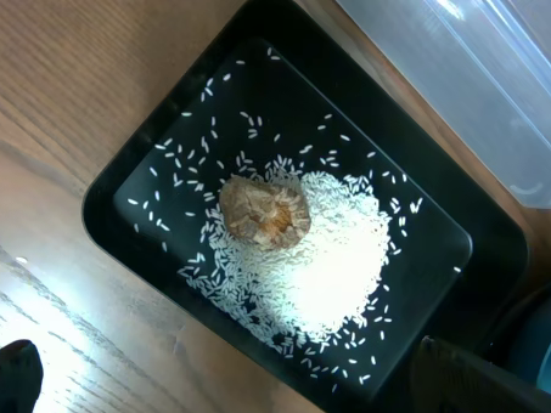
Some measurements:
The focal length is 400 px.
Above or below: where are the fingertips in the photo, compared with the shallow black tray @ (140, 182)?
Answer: The fingertips appear below the shallow black tray @ (140, 182) in the photo.
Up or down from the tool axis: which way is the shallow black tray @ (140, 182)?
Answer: Move down.
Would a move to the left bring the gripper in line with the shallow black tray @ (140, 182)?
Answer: yes
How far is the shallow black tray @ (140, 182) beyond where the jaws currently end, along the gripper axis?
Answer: Roughly 17.2 cm ahead of the tips.
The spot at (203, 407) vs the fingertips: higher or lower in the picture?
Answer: In the picture, the spot at (203, 407) appears lower than the fingertips.
